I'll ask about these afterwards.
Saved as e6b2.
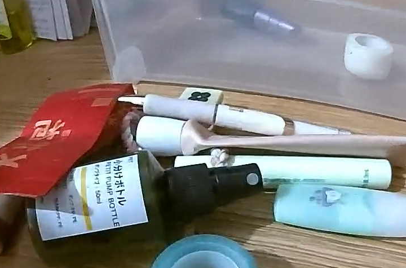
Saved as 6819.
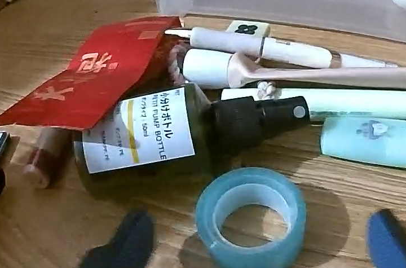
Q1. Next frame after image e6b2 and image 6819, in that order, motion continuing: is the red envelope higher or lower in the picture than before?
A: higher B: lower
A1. A

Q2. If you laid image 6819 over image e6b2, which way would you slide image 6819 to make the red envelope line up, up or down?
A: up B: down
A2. B

